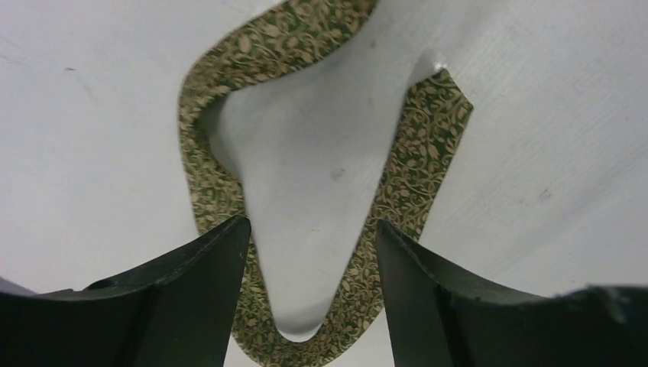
Going 200 mm along the direction the fingers point: short of the fabric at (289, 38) still?
A: Yes B: No
B
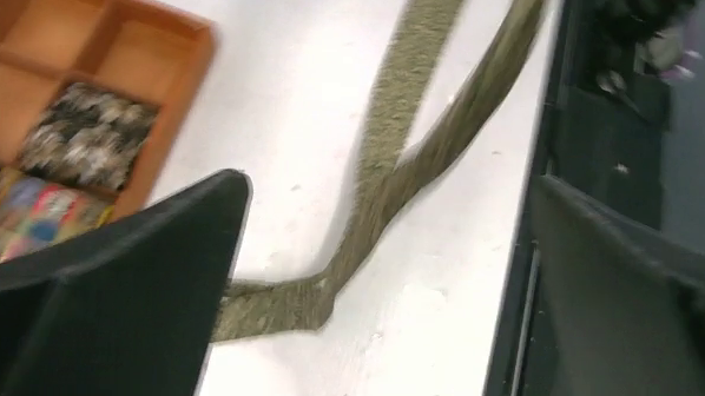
Going 200 mm along the direction the fingers point: short of the fabric at (89, 134) still?
A: Yes B: No
B
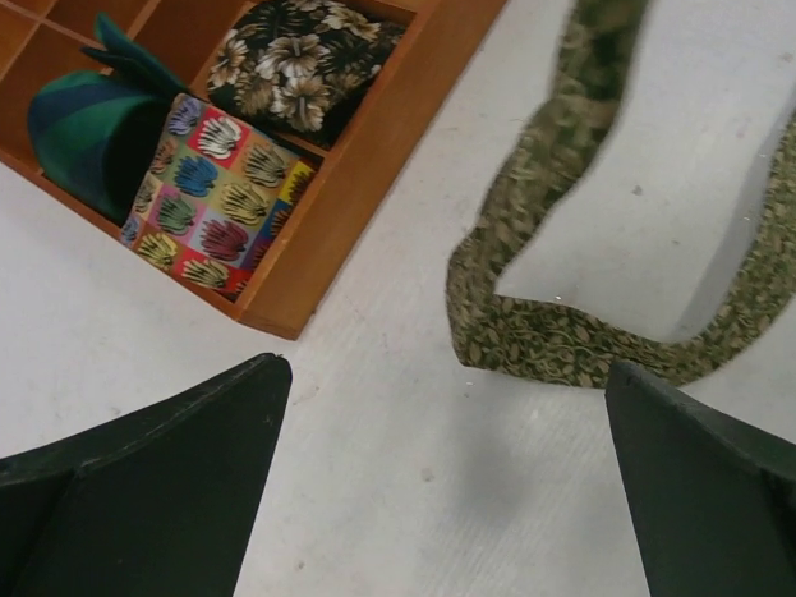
Going 200 mm along the direction the fingers point: short of the fabric at (228, 179) still?
A: Yes B: No
B
